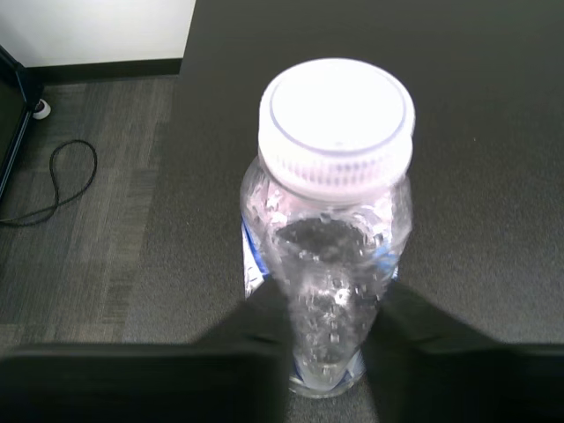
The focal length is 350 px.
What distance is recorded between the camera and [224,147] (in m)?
0.255

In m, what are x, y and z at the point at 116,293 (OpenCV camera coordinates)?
(-0.537, 0.249, 1.054)

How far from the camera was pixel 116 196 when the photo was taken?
1.201 meters

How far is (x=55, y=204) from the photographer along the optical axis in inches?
47.40

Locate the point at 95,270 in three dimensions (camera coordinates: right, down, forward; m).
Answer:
(-0.625, 0.185, 1.094)

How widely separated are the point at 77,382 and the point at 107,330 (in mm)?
1149

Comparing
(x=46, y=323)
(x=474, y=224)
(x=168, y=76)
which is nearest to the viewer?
(x=474, y=224)

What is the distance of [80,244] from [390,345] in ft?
4.233

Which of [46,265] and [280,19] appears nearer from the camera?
[280,19]

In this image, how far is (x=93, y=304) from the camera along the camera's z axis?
104.3 centimetres

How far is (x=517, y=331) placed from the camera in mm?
203

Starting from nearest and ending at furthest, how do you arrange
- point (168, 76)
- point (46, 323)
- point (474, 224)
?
point (474, 224), point (46, 323), point (168, 76)

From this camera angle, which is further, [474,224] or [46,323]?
[46,323]

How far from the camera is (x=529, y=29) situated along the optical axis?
0.928 ft

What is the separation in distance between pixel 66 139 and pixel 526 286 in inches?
60.06

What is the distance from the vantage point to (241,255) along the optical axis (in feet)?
0.742

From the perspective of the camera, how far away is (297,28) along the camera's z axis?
0.964 feet

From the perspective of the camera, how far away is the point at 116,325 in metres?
1.007

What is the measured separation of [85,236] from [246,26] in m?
1.097

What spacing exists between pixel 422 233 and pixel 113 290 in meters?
1.072

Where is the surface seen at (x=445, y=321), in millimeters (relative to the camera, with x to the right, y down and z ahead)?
(29, 21, 65)

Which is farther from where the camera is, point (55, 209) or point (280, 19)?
point (55, 209)

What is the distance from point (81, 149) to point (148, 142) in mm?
258
